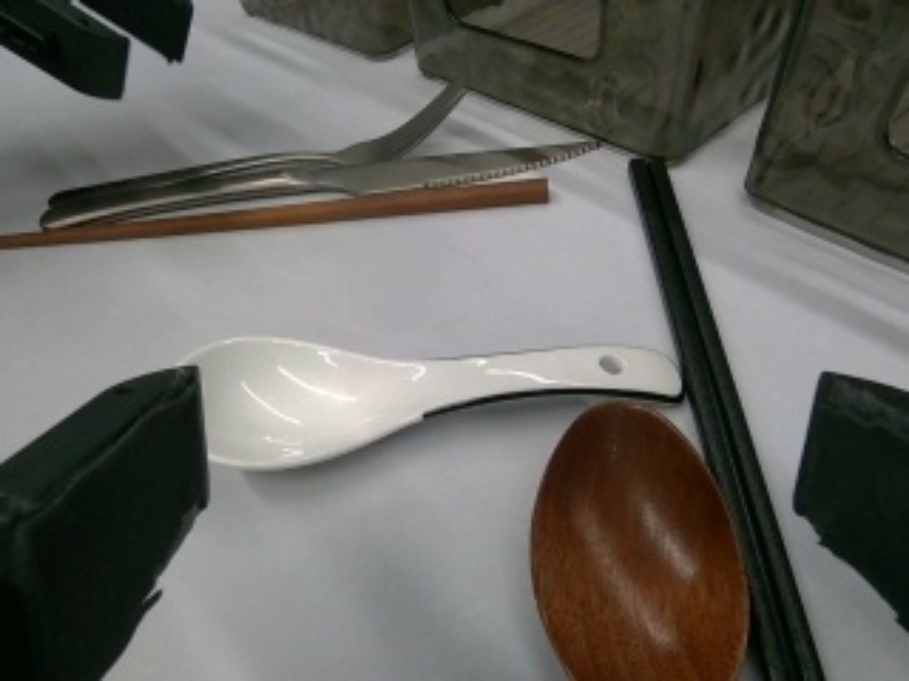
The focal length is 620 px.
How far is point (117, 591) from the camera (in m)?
0.068
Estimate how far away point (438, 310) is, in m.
0.195
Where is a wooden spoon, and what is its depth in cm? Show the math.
Location: (634, 563)
Edges: (532, 540), (734, 540)
Apparent span = 734 − 532 = 202 px
Physical span ≈ 4.1 cm
Depth = focal length × physical span ÷ apparent span = 620 × 4.1 ÷ 202 = 12.6 cm
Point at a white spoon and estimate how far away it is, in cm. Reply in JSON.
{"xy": [305, 401], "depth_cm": 16.2}
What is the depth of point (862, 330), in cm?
16.7
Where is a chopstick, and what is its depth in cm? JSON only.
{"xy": [782, 625], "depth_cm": 12.1}
